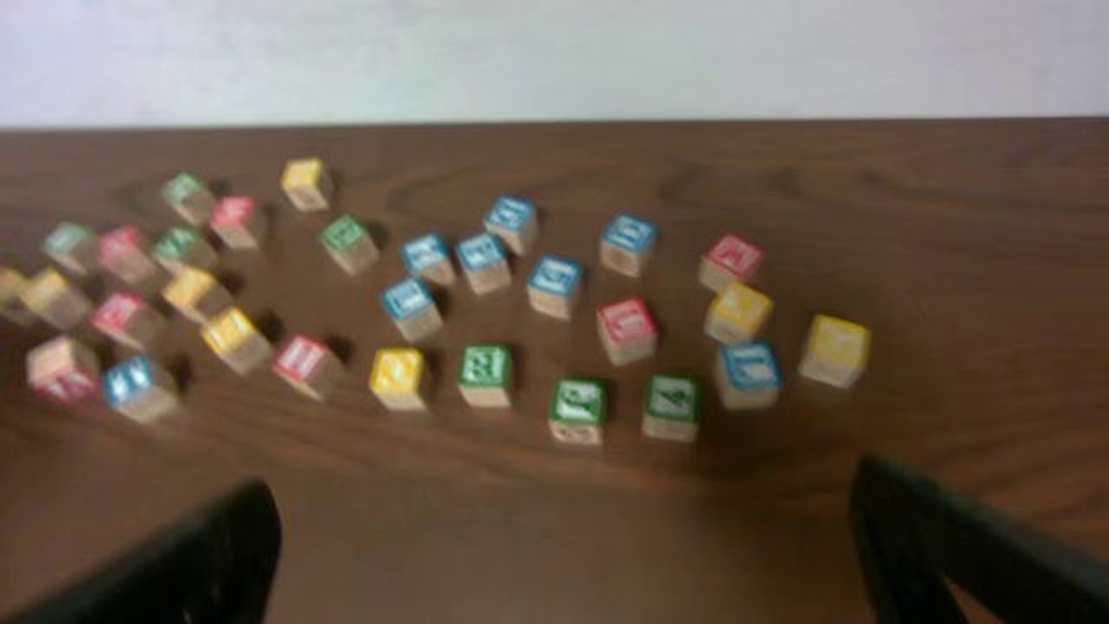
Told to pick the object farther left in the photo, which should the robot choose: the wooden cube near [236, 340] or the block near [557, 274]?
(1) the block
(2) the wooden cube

2

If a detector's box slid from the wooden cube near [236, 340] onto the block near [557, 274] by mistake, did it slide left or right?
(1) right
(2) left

1

